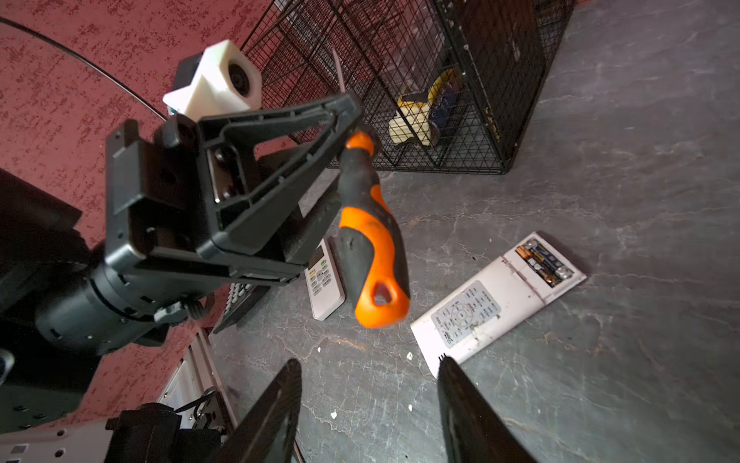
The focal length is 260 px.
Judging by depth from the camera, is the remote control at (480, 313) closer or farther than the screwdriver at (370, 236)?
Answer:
Farther
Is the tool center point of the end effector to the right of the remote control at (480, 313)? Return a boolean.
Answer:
False
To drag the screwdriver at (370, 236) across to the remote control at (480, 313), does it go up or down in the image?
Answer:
Down
